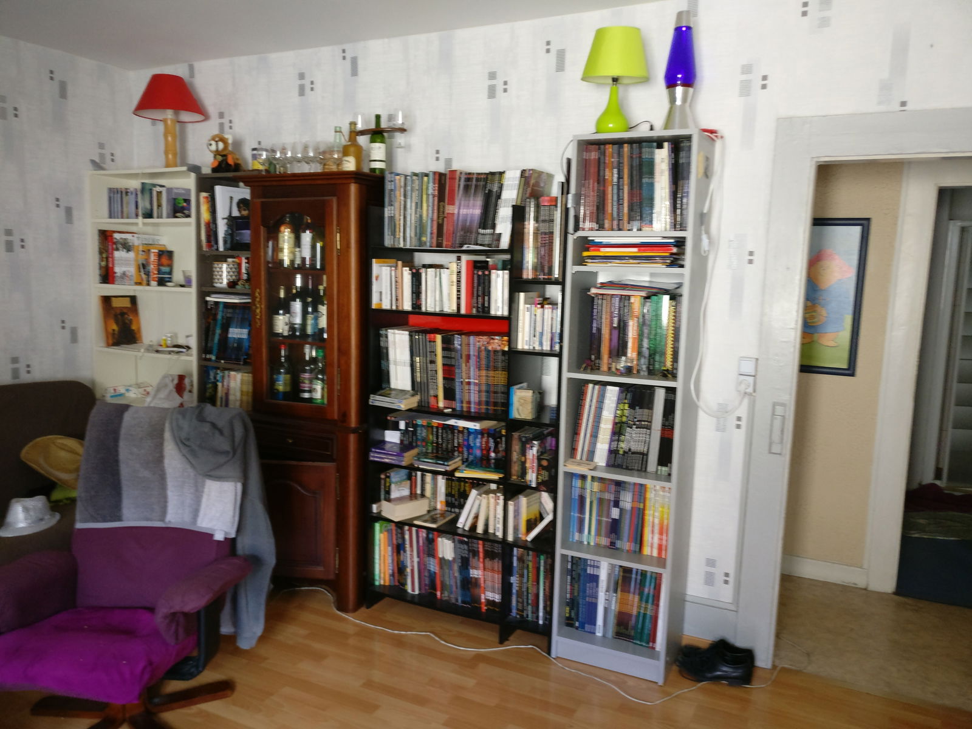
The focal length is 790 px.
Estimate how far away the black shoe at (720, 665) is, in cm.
304.1
